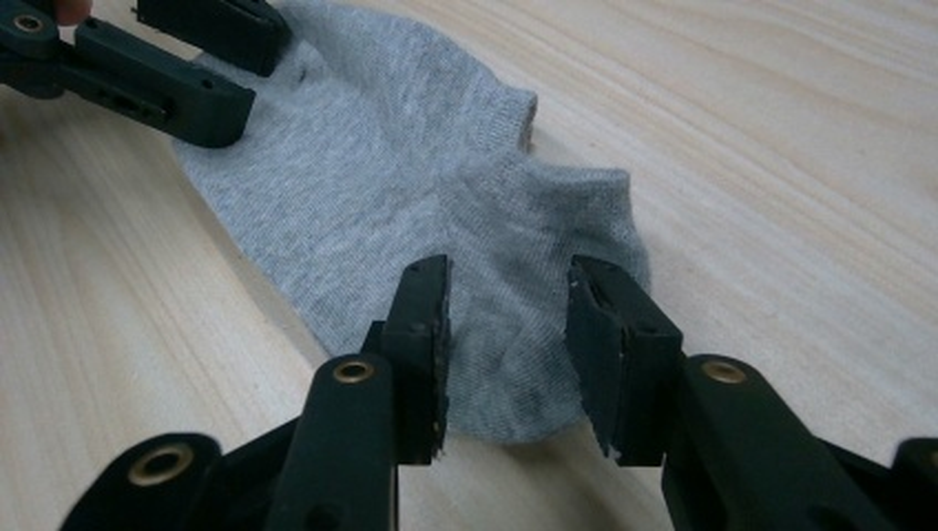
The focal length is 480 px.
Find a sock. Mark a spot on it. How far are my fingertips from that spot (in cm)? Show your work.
Where the fingertips would meet: at (506, 293), depth ≈ 11.2 cm
Sock: at (377, 155), depth ≈ 13.6 cm
Ahead = object depth − fingertip depth = 13.6 − 11.2 = 2.4 cm
Right of the fingertips ≈ -3.5 cm
Down from the fingertips ≈ -3.7 cm
Straight-line distance = √(ahead² + right² + down²) = √(2.4² + (-3.5)² + (-3.7)²) = 5.6 cm
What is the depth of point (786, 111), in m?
0.132
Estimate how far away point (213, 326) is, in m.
0.135
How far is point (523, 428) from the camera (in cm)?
9.5
